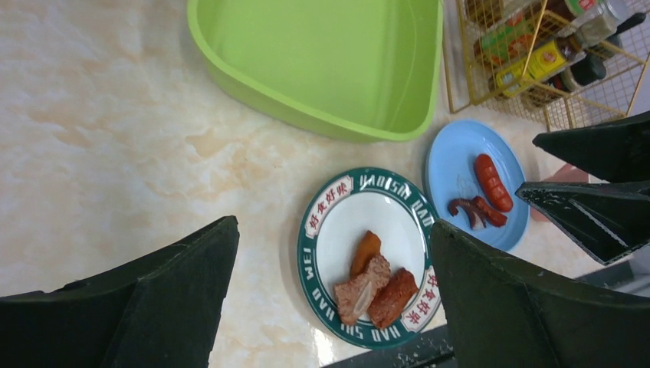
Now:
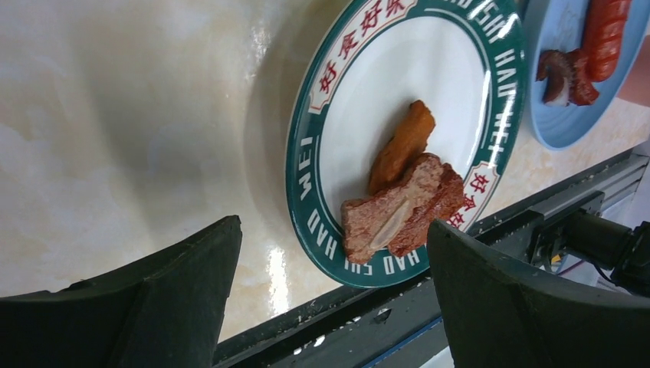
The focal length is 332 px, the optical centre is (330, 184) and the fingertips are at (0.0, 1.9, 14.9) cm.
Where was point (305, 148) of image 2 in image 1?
[306, 253]
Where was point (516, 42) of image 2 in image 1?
[417, 195]
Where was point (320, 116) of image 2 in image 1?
[313, 240]
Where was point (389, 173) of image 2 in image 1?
[357, 268]
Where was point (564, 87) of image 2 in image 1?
[476, 217]
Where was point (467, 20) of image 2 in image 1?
[386, 191]
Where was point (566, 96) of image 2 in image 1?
[480, 221]
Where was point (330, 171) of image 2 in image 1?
[325, 270]
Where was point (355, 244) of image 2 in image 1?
[344, 310]
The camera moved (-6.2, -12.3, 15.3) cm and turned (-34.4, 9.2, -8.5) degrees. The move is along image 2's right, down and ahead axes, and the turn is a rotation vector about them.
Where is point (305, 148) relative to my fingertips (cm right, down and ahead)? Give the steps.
Match in image 1: (306, 253)
Lens distortion: small
With the camera's turn undone = (306, 253) rotated by (34.4, -9.2, 8.5) degrees = (252, 35)
Parallax in y = 35 − 148 = -113 px
Pixels from centre = 35 − 184 = -149 px
Depth = (focal length × move down − pixels from centre × move ahead) / parallax = (332 × (-12.3) − (-149) × 15.3) / (-113) = (-4083.6 − (-2279.7)) / (-113) = -1803.9 / (-113) = 16.0 cm
Right of the camera = (x − centre x) × depth / focal length = (305 − 330) × 16.0 / 332 = -1.2 cm
Down from the camera = (y − centre y) × depth / focal length = (148 − 184) × 16.0 / 332 = -1.7 cm
Offset = (right, down, depth) − fingertips = (-1.2, -1.7, 16.0) − (0.0, 1.9, 14.9) = (-1.2, -3.6, 1.1) cm
Would closing now pinch that exact spot? no
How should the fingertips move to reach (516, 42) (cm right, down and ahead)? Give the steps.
Match in image 1: (417, 195)
Lens distortion: small
With the camera's turn undone = (417, 195) rotated by (34.4, -9.2, 8.5) degrees = (384, -12)
Parallax in x = 384 − 516 = -132 px
Pixels from centre = 384 − 330 = 54 px
Depth = (focal length × move right − pixels from centre × move ahead) / parallax = (332 × (-6.2) − 54 × 15.3) / (-132) = (-2058.4 − 826.2) / (-132) = -2884.6 / (-132) = 21.9 cm
Right of the camera ≈ 12.4 cm
Down from the camera ≈ -9.5 cm
Offset = (right, down, depth) − fingertips = (12.4, -9.5, 21.9) − (0.0, 1.9, 14.9) = (12.4, -11.4, 7.0) cm
Would closing now pinch that exact spot? no
